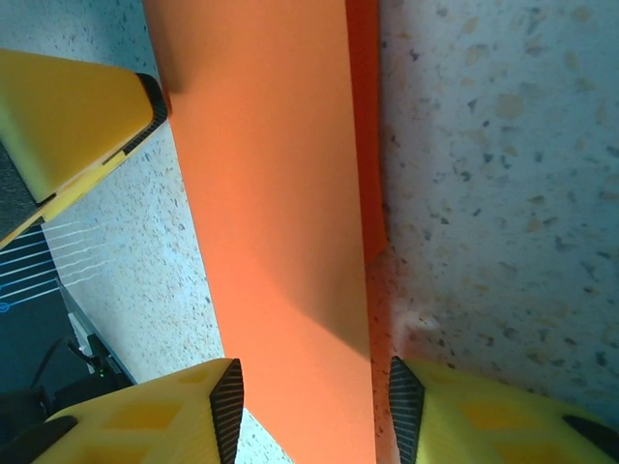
z offset the spot at pixel (55, 248) from the spot at pixel (550, 322) (mm)	479
the spot at pixel (55, 248) → the spot at pixel (266, 303) length (mm)	545
shallower of the spot at pixel (266, 303) and the spot at pixel (569, 313)	spot at pixel (569, 313)
the spot at pixel (452, 17) camera depth (mm)	63
farther from viewpoint the spot at pixel (101, 40) vs the spot at pixel (583, 266)	spot at pixel (101, 40)
true distance the spot at pixel (101, 40) to the spot at pixel (569, 313) (mm)	212
